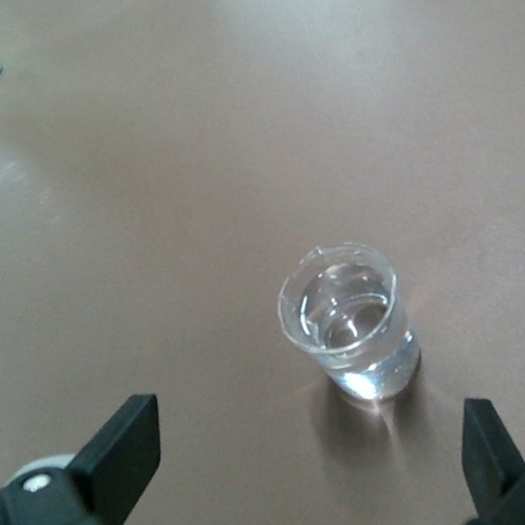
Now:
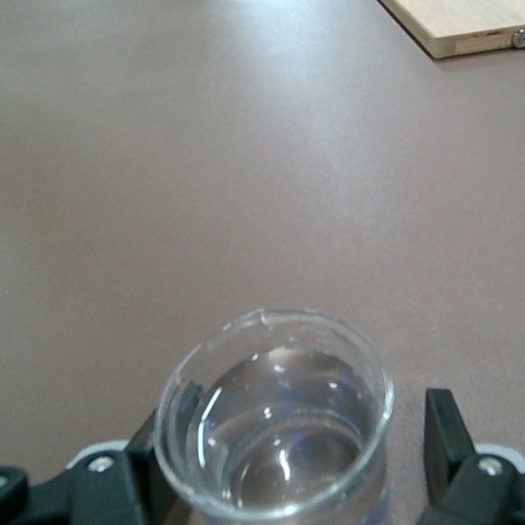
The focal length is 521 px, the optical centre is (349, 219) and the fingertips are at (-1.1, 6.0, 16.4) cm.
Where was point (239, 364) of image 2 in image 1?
[312, 280]
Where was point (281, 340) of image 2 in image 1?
[332, 262]
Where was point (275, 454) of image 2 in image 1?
[346, 323]
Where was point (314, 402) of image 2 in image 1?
[359, 290]
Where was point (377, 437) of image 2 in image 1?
[393, 296]
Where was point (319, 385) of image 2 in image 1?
[358, 280]
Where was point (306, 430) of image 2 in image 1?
[360, 306]
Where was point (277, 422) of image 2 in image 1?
[342, 305]
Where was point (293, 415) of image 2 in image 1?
[350, 300]
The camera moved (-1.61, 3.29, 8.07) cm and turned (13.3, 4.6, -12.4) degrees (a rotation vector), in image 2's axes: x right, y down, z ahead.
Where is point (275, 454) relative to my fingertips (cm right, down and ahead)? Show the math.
Same point in image 1: (346, 323)
Lens distortion: small
Without the rotation = (346, 323) rotated by (-13.3, -4.6, 12.4) degrees = (264, 449)
Shift in x = 264 − 275 = -11 px
Pixels from centre = 264 − 349 = -85 px
Depth = (focal length × move right − pixels from centre × move ahead) / shift = (521 × (-1.61) − (-85) × 8.07) / (-11) = (-838.81 − (-685.95)) / (-11) = -152.86 / (-11) = 13.9 cm
Right of the camera = (x − centre x) × depth / focal length = (275 − 349) × 13.9 / 521 = -2.0 cm
Down from the camera = (y − centre y) × depth / focal length = (454 − 219) × 13.9 / 521 = 6.3 cm
Offset = (right, down, depth) − fingertips = (-2.0, 6.3, 13.9) − (-1.1, 6.0, 16.4) = (-0.9, 0.3, -2.5) cm
Between the fingers? yes
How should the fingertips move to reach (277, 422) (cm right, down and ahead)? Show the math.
Same point in image 1: (342, 305)
Lens distortion: small, but the point shifts too little to triangulate reliably
Estimated depth ≈ 14.8 cm
Right of the camera = (x − centre x) × depth / focal length = (277 − 349) × 14.8 / 521 = -2.0 cm
Down from the camera = (y − centre y) × depth / focal length = (422 − 219) × 14.8 / 521 = 5.8 cm
Offset = (right, down, depth) − fingertips = (-2.0, 5.8, 14.8) − (-1.1, 6.0, 16.4) = (-0.9, -0.2, -1.6) cm
Between the fingers? yes
